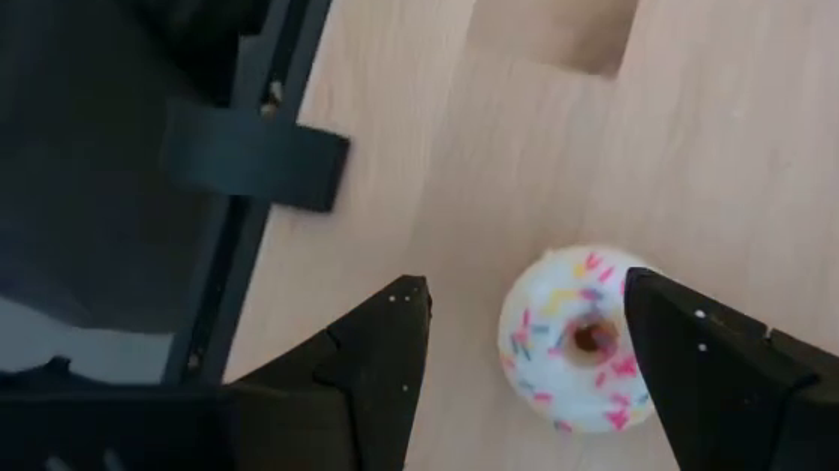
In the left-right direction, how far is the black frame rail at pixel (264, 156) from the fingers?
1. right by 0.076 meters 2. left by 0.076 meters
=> 2. left by 0.076 meters
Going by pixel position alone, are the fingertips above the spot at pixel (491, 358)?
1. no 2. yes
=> 2. yes
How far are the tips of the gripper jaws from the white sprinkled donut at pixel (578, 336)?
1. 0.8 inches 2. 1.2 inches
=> 2. 1.2 inches
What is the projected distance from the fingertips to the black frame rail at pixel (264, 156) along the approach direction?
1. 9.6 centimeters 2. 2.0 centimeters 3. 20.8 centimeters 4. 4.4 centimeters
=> 4. 4.4 centimeters
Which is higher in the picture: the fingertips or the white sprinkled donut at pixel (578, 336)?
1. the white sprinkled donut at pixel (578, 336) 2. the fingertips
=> 2. the fingertips
